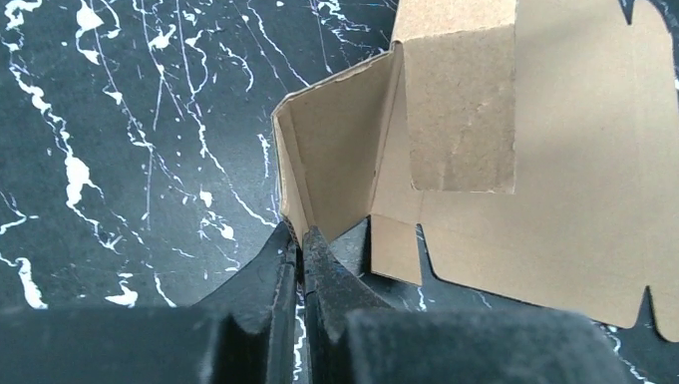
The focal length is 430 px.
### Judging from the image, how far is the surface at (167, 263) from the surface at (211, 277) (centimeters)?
2.3 centimeters

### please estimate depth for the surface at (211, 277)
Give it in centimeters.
20.8 centimeters

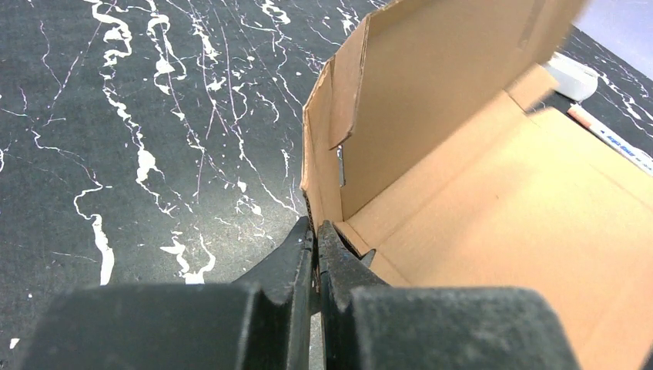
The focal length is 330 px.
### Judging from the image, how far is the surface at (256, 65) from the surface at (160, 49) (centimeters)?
8.8 centimeters

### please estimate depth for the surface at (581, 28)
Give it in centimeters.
59.3 centimeters

